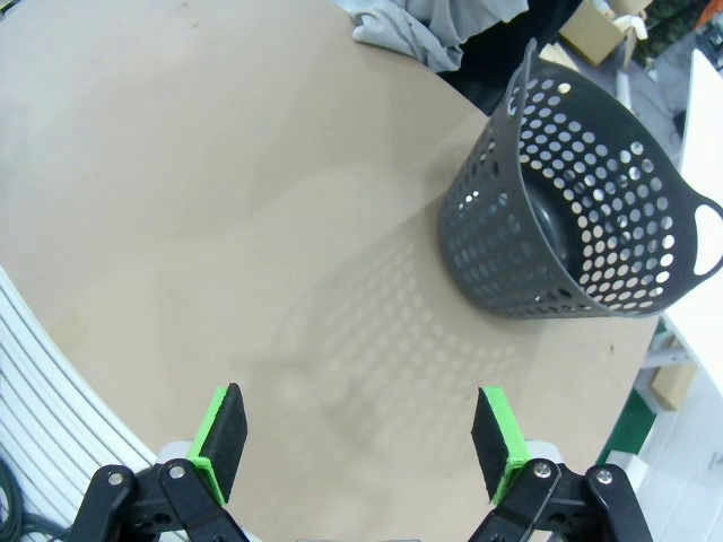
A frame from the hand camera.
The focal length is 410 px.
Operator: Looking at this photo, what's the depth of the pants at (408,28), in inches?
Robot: 19.5 inches from the camera.
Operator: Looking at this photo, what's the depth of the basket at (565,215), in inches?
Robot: 18.6 inches from the camera.
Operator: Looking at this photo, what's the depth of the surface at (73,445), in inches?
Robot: 13.0 inches from the camera.
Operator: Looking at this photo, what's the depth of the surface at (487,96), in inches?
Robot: 21.0 inches from the camera.
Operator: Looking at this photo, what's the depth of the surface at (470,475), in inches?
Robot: 16.3 inches from the camera.
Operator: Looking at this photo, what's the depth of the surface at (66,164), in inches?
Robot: 15.2 inches from the camera.
